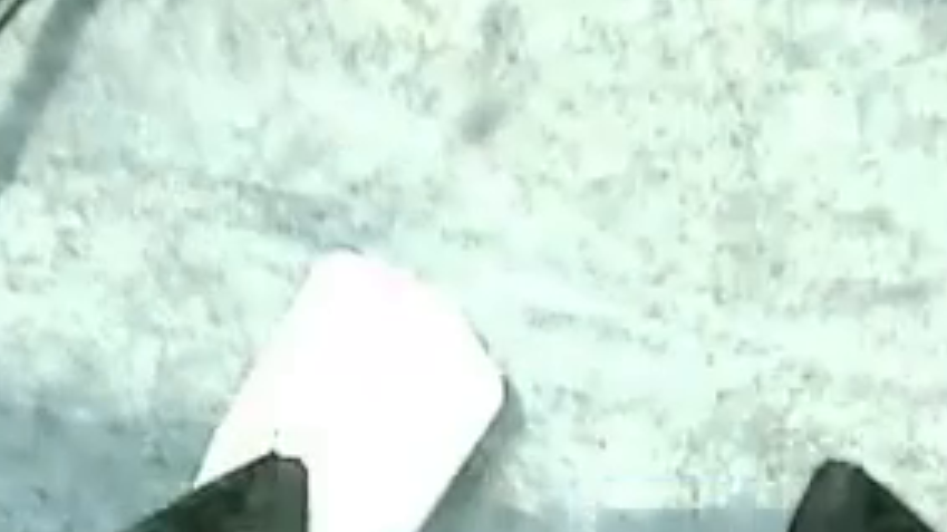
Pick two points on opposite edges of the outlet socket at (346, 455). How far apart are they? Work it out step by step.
Actual size ≈ 3.3 cm
Edges: (242, 386), (431, 512)
Size in pixels = √((431 - 242)² + (512 - 386)²) = 227 px
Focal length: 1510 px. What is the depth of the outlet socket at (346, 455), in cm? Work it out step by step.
Distance = focal length · actual size / size in pixels = 1510 · 3.3 / 227 = 22.0 cm
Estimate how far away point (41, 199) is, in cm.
20.9
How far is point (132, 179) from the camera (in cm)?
20.8
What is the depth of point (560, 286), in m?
0.21
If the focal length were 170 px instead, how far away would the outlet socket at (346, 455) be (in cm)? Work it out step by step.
Distance = focal length · actual size / size in pixels = 170 · 3.3 / 227 = 2.5 cm
